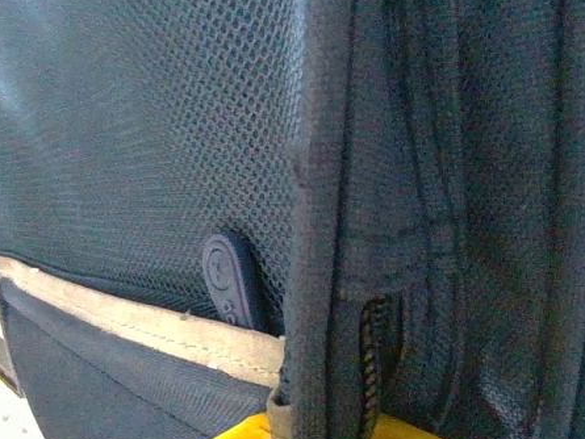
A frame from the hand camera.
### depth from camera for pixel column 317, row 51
About 6.4cm.

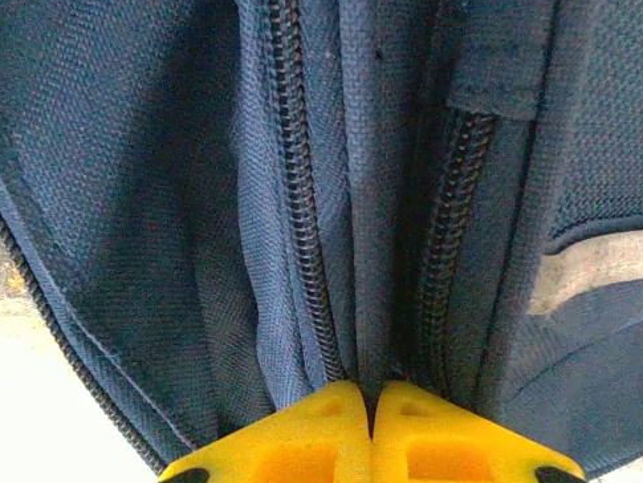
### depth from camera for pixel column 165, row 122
About 9.6cm.

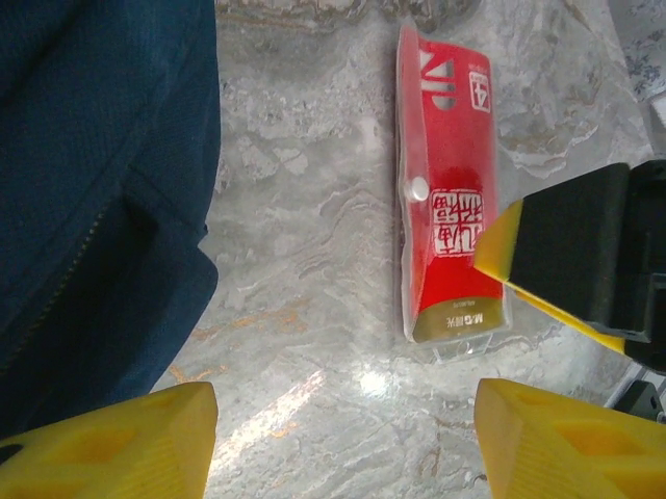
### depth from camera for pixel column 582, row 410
About 7.3cm.

